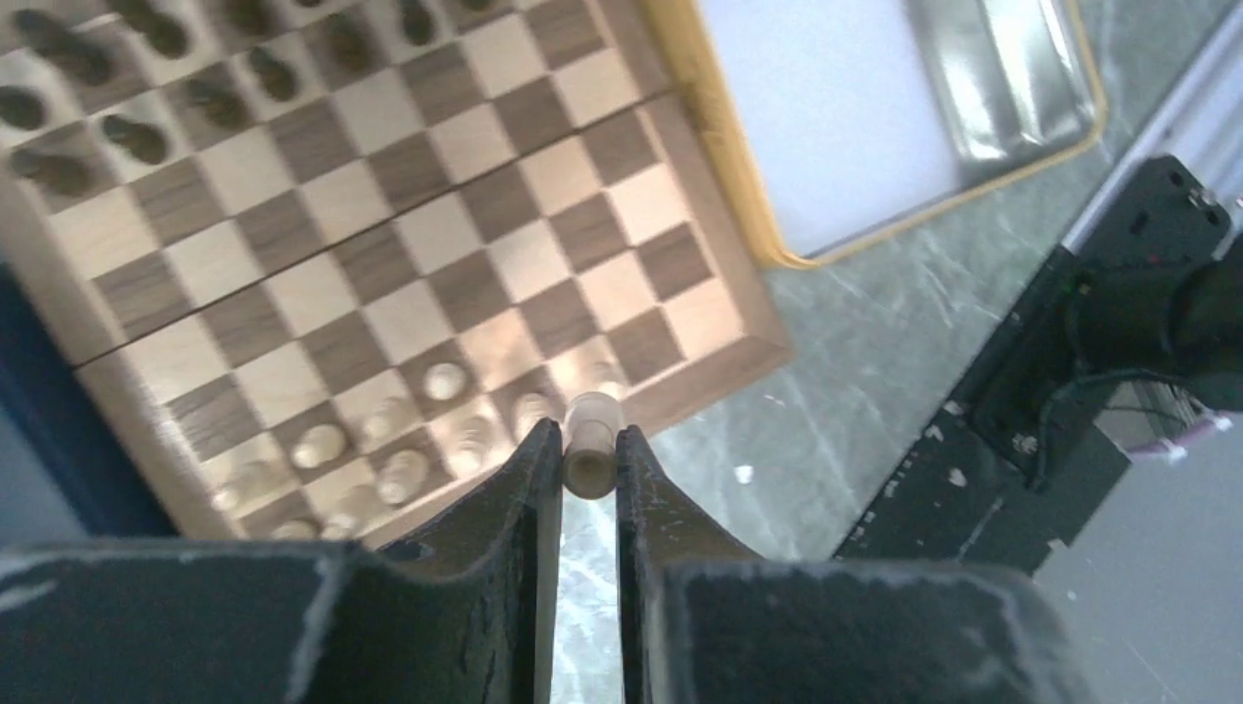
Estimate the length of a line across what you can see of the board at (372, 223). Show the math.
True span ≈ 28.7 cm
Edges: (63, 350), (674, 101)
Apparent span = √((674 - 63)² + (350 - 101)²) = 660 px
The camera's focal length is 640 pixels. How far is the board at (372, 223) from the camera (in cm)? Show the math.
Distance from the camera = focal length × true span / apparent span = 640 × 28.7 / 660 = 27.8 cm
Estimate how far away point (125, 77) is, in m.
0.259
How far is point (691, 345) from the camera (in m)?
0.310
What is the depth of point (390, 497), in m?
0.290
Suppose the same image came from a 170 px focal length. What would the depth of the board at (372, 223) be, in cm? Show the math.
Distance from the camera = focal length × true span / apparent span = 170 × 28.7 / 660 = 7.4 cm
